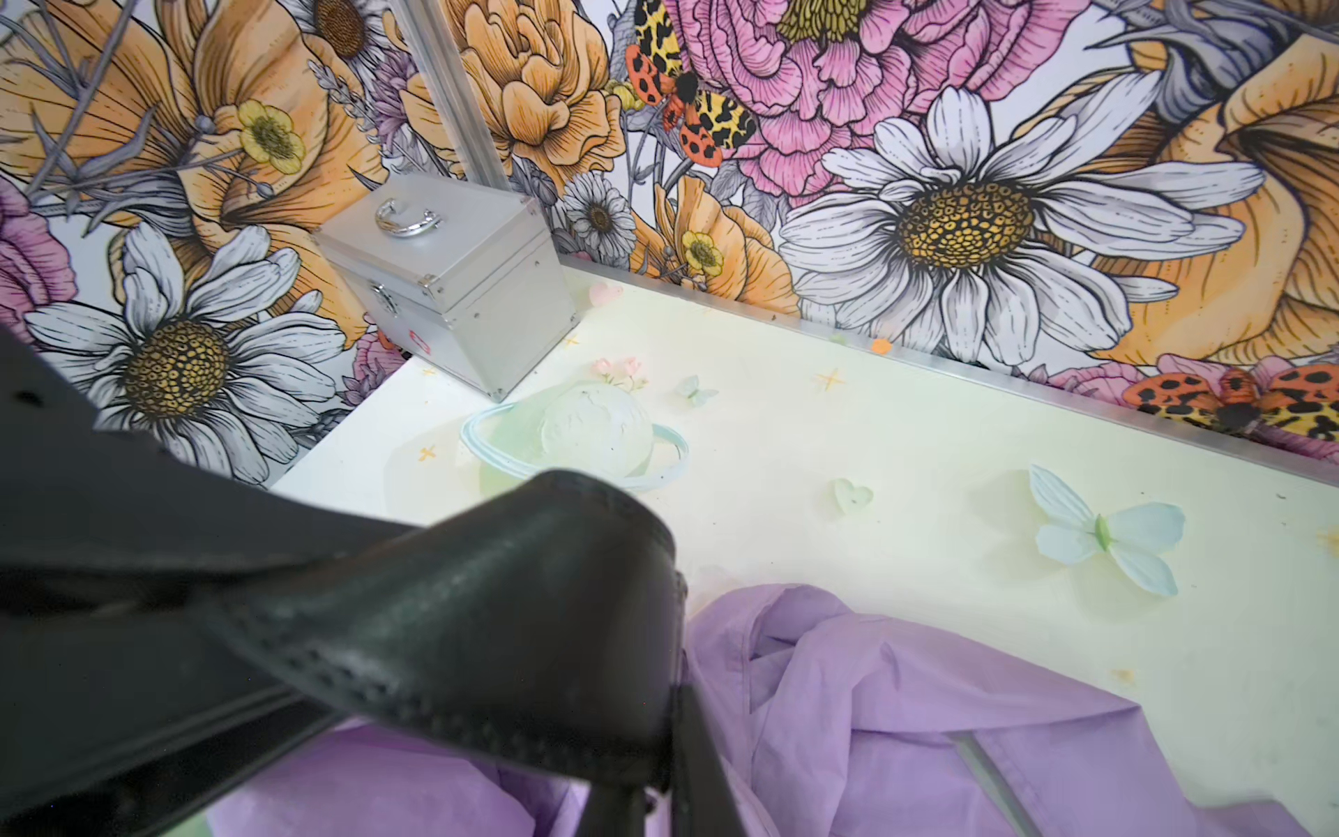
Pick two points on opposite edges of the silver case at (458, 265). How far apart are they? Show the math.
True size ≈ 27.5 cm
Opposite edges: (392, 177), (533, 367)
Size in pixels = √((533 - 392)² + (367 - 177)²) = 237 px
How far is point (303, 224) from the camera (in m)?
0.548
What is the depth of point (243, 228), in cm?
50.7
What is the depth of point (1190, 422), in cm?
43.3
